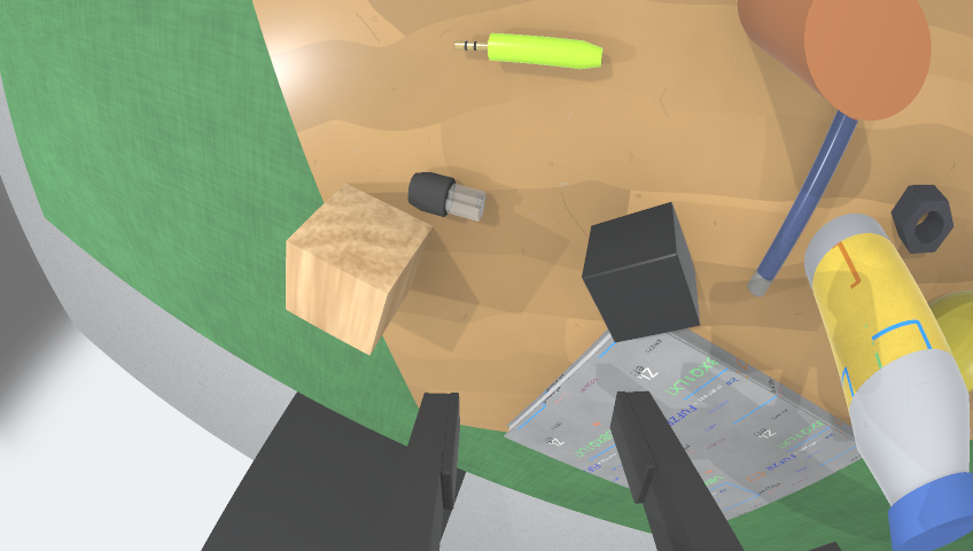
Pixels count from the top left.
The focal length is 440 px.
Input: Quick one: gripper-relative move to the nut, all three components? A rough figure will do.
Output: right by 18 centimeters, then up by 5 centimeters, then forward by 3 centimeters
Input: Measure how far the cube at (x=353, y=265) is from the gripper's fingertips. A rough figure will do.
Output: 10 centimeters
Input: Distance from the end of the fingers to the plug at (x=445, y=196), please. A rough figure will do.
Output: 10 centimeters
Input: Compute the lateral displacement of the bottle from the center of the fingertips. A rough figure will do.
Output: right by 11 centimeters
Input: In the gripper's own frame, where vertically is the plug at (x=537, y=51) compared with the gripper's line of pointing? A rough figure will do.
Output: up by 10 centimeters
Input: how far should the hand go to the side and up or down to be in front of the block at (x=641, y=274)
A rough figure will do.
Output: right by 4 centimeters, then up by 2 centimeters
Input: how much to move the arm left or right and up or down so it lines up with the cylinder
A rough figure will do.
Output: right by 6 centimeters, then up by 10 centimeters
